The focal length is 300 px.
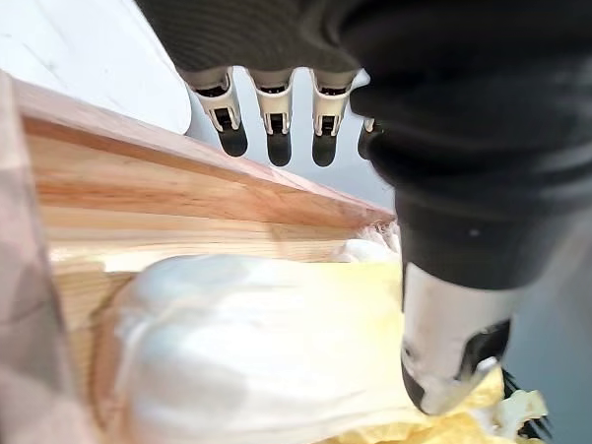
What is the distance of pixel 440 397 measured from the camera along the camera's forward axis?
0.089 m

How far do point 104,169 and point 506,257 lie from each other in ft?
0.469

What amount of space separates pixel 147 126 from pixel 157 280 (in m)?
0.066

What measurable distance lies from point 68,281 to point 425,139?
0.143m

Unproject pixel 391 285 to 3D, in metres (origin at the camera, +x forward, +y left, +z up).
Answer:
(0.219, -0.072, -0.048)

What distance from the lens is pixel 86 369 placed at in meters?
0.115

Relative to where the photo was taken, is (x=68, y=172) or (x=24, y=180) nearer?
(x=24, y=180)

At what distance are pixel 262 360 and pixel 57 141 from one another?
0.364 ft

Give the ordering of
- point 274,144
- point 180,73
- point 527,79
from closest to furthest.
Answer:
point 527,79, point 180,73, point 274,144

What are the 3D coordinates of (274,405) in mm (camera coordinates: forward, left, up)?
(122, 9, -76)

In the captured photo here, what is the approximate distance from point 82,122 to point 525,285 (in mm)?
138

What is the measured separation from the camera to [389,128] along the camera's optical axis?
6.1 centimetres

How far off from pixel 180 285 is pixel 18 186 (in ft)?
0.217

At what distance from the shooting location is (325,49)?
0.243ft

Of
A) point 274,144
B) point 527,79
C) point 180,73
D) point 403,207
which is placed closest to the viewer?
point 527,79

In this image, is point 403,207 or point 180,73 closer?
point 403,207

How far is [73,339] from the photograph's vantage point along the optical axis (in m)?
0.118

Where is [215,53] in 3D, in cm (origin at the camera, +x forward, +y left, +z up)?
(8.3, 2.2, 4.5)

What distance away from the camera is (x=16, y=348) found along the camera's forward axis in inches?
2.45

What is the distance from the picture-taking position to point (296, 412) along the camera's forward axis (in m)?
0.127

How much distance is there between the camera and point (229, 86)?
12.3cm

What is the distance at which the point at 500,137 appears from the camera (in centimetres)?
4.8
